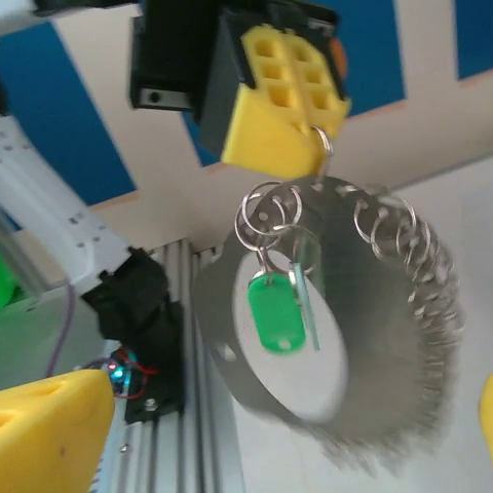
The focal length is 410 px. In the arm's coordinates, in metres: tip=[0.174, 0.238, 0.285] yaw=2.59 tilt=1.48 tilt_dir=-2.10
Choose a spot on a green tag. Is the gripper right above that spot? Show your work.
Green tag: pixel (270, 293)
Going straight down, the gripper lands: below the picture
Error right in the picture ≈ -0.014 m
Error up in the picture ≈ 0.059 m
Picture right, in the arm's axes = (cos(yaw), sin(yaw)) = (cos(2.59), sin(2.59)) = (-0.852, 0.524)
Picture up, in the arm's axes = (-sin(yaw), cos(yaw)) = (-0.524, -0.852)
Move = error right × picture right + error up × picture up = -0.014 × (-0.852, 0.524) + 0.059 × (-0.524, -0.852) = (-0.019, -0.058) m
New position = tip + move = (0.174, 0.238) + (-0.019, -0.058) = (0.155, 0.180) m
Length of the move = √((-0.019)² + (-0.058)²) = 0.061 m
Lined up (within 0.02 m)? 0.061 ≥ 0.02, so no
